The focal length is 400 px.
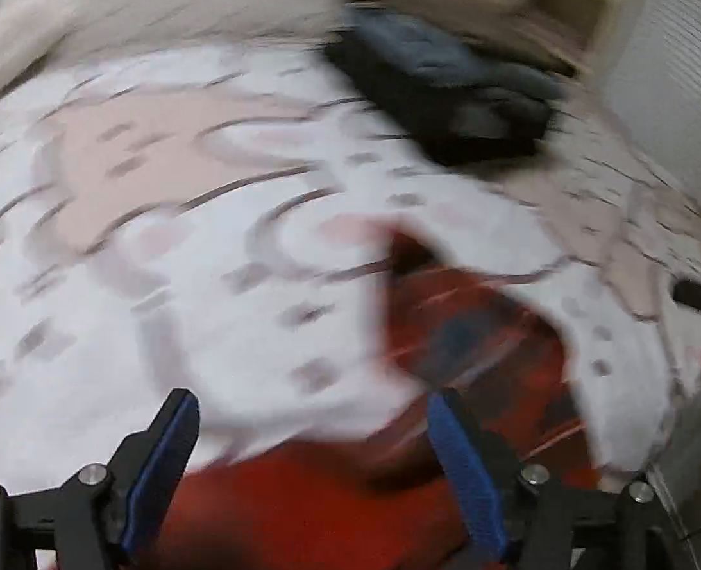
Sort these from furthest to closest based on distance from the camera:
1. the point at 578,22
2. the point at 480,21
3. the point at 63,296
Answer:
the point at 578,22
the point at 480,21
the point at 63,296

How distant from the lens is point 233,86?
51.4 centimetres

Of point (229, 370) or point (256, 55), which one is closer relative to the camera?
point (229, 370)

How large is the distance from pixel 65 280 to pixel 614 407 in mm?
503

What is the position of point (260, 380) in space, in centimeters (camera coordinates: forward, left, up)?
(25.2, 5.9, -6.3)

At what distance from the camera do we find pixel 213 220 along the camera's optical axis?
0.337 metres

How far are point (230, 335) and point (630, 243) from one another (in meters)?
0.595

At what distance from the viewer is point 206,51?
1.917 ft

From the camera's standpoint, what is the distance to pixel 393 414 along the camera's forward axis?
0.259 m

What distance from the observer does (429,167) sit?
480 mm

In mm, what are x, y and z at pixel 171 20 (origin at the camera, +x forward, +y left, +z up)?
(558, 318, 499)

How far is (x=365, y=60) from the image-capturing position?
49.6cm

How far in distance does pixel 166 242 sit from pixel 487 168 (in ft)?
1.406

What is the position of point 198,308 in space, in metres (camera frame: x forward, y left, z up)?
(0.275, 0.111, -0.017)

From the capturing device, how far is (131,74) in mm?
491

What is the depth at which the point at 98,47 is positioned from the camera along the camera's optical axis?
50.2 centimetres

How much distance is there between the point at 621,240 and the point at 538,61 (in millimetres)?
292

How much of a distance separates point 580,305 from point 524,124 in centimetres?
25.0

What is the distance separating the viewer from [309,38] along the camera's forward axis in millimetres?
691

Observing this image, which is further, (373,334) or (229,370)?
(373,334)

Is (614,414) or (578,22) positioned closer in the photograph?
(614,414)

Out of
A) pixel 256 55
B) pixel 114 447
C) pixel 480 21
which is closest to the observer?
pixel 114 447

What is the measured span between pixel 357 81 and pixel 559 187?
1.167 ft
